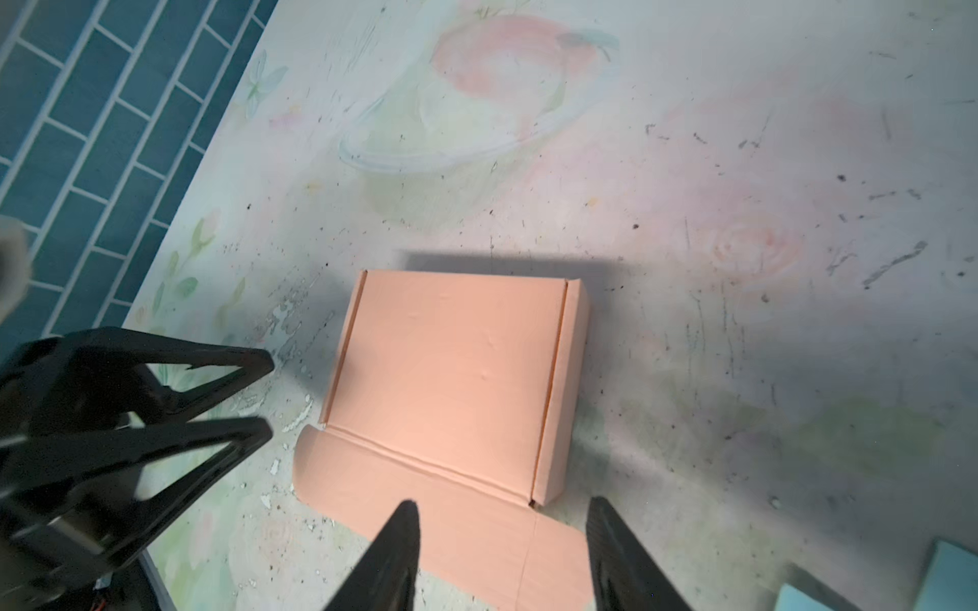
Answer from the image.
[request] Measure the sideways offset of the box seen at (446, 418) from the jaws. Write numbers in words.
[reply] Left: twenty-five millimetres.
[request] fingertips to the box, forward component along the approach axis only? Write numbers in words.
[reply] Eighty millimetres.
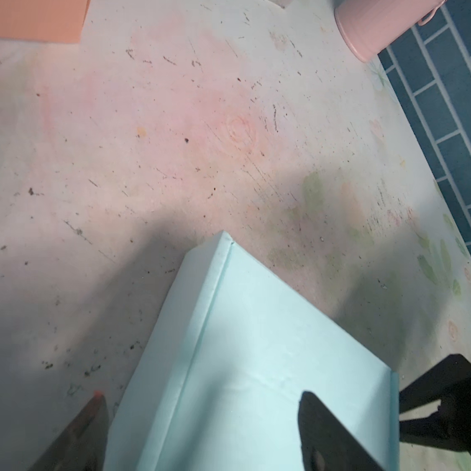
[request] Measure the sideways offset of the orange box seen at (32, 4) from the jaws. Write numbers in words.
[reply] Left: eighty millimetres.
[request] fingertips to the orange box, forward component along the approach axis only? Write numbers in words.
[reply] One hundred eleven millimetres.
